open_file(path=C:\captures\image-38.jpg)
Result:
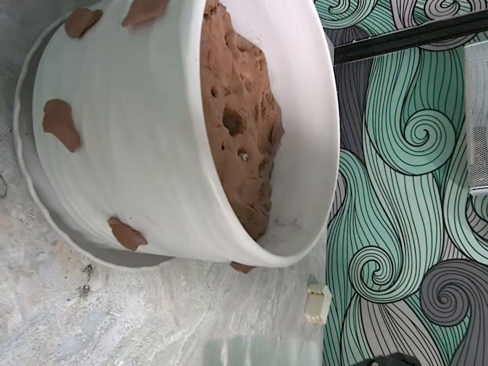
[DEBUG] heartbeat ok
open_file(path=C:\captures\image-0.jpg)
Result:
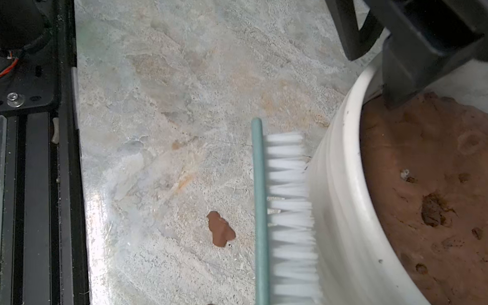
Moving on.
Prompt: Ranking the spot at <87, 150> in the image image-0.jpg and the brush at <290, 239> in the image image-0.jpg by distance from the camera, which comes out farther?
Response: spot at <87, 150> in the image image-0.jpg

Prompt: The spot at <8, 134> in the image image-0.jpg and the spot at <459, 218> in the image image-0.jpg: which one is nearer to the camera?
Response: spot at <459, 218> in the image image-0.jpg

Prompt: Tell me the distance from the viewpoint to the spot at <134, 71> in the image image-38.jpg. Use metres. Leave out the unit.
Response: 0.184

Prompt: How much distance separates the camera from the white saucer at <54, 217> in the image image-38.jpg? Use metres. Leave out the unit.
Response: 0.272

